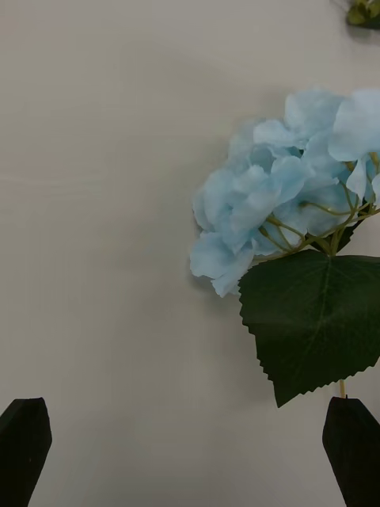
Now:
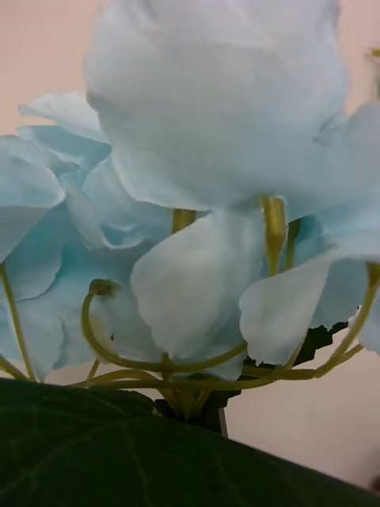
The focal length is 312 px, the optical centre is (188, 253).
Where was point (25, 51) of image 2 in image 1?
[37, 27]
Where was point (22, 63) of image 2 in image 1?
[37, 39]
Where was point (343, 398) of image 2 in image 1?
out of view
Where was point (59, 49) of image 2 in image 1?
[70, 22]
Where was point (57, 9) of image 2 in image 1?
out of view
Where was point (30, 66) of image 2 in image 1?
[45, 41]
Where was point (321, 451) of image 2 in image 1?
out of view
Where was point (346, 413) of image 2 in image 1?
out of view
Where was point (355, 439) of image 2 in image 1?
out of view
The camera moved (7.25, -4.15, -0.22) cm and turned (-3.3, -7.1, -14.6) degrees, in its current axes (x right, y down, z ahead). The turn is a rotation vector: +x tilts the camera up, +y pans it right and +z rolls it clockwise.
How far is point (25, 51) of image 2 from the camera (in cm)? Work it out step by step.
In image 1: (37, 27)
Lens distortion: too large to triangulate
Estimated depth ≈ 19.5 cm
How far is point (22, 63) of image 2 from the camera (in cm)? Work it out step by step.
In image 1: (37, 39)
Lens distortion: too large to triangulate
Estimated depth ≈ 19.4 cm
